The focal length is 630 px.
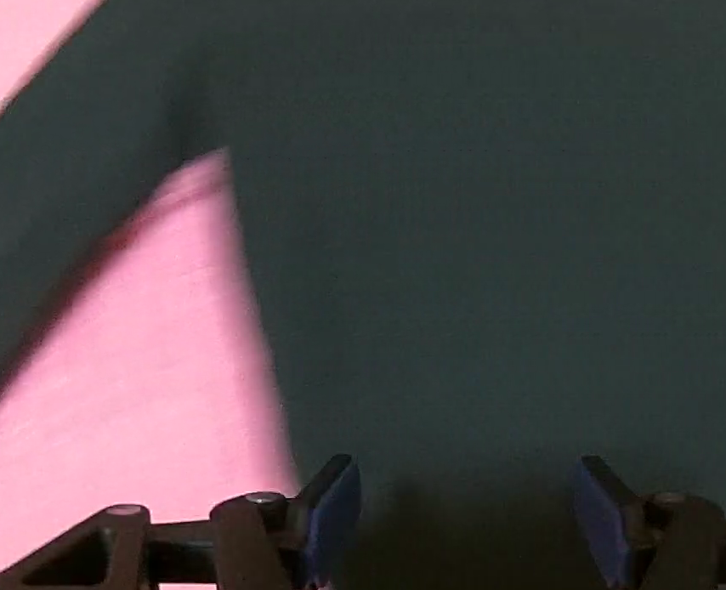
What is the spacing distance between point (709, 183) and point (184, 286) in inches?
8.94

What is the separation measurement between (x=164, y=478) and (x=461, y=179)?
6.60 inches

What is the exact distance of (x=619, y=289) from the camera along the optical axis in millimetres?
235

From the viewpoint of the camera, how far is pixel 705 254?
234 millimetres

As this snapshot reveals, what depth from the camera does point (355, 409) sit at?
23.5 centimetres

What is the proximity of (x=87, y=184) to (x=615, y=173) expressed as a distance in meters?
0.240

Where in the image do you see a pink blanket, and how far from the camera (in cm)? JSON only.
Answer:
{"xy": [124, 319], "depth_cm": 27.0}

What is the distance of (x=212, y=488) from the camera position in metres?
0.232

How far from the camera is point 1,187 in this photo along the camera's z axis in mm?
297

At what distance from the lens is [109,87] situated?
305mm

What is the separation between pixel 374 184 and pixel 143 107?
0.126 meters

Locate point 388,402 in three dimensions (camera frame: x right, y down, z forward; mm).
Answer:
(9, 39, 234)

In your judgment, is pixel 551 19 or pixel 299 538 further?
pixel 551 19

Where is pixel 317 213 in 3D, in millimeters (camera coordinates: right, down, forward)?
(-19, -33, 267)

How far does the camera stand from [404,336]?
24.2cm

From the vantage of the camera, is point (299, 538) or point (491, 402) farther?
point (491, 402)

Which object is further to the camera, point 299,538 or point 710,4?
point 710,4

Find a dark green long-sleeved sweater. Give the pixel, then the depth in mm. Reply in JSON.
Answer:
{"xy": [566, 183], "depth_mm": 254}

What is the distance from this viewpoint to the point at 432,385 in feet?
0.766
